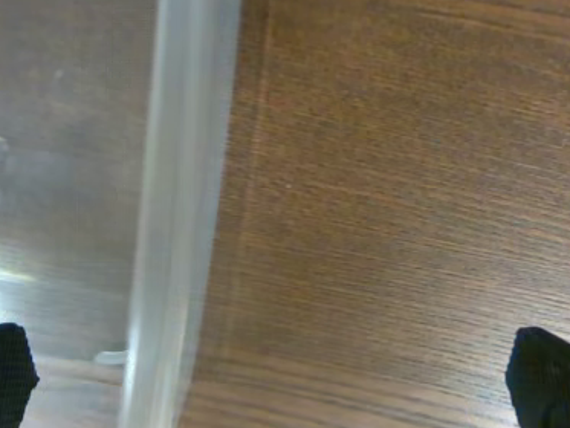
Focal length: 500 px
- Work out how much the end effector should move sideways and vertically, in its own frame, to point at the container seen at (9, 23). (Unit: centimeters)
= left: 9.3, then up: 4.5
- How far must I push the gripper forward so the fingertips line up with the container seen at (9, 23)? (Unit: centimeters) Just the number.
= 11.1
